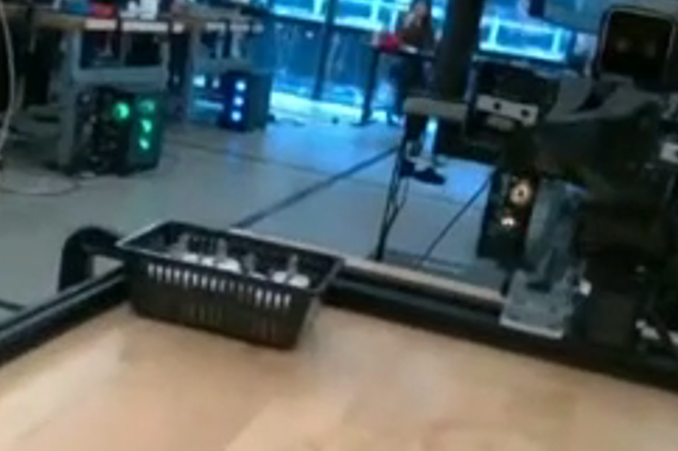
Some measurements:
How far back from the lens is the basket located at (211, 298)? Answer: About 66.1cm.
